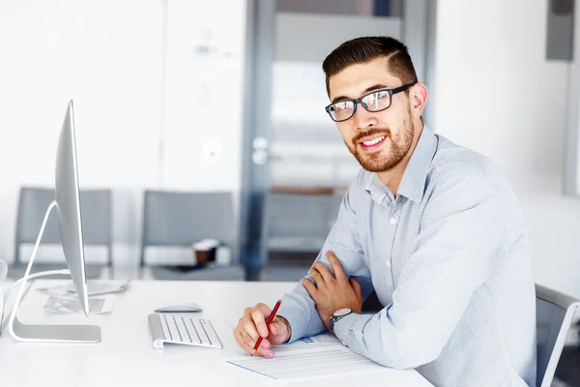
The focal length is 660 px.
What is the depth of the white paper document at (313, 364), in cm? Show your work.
Edge pixels: (227, 360), (382, 368)
Physical size ≈ 31.7 cm
Size in pixels = √((382 - 227)² + (368 - 360)²) = 155 px
Distance from the camera = focal length × physical size / size in pixels = 660 × 31.7 / 155 = 135.0 cm
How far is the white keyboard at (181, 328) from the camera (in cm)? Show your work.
Edge pixels: (149, 331), (215, 331)
Physical size ≈ 15.1 cm
Size in pixels = 215 - 149 = 66 px
Distance from the camera = focal length × physical size / size in pixels = 660 × 15.1 / 66 = 151.0 cm
